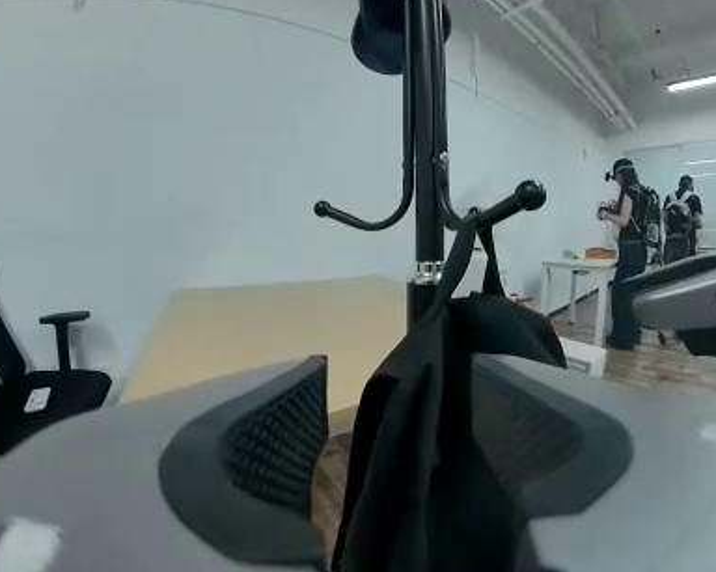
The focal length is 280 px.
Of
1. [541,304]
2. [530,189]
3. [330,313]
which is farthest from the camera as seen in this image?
[541,304]

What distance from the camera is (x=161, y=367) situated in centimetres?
53.3

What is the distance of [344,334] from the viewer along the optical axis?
756 mm

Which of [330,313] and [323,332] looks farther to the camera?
[330,313]

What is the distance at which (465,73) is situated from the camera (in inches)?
62.12

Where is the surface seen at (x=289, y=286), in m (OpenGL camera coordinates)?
(-0.307, -0.004, -1.278)

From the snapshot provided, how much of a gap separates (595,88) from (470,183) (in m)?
2.338

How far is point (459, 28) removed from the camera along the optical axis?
1483 millimetres

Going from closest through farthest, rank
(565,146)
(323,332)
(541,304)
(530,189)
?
(530,189) < (323,332) < (541,304) < (565,146)

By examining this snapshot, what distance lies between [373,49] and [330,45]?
1.326m

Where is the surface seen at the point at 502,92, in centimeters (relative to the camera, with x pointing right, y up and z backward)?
(120.0, 159.6, -178.8)

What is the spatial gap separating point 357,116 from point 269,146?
1.673ft

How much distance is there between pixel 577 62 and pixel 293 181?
2899 millimetres

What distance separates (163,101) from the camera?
91.7 centimetres

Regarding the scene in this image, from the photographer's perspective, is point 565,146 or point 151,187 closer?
point 151,187

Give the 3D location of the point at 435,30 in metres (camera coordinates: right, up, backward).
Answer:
(0.082, 0.287, -0.227)

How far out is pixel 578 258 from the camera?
186.8 centimetres

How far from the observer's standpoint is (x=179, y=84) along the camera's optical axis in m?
0.926

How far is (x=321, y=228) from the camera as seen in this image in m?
1.364

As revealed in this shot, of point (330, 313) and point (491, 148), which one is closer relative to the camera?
point (330, 313)

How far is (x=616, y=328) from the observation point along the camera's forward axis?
172.2 cm

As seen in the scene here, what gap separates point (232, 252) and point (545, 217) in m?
2.646

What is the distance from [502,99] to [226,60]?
2075 mm
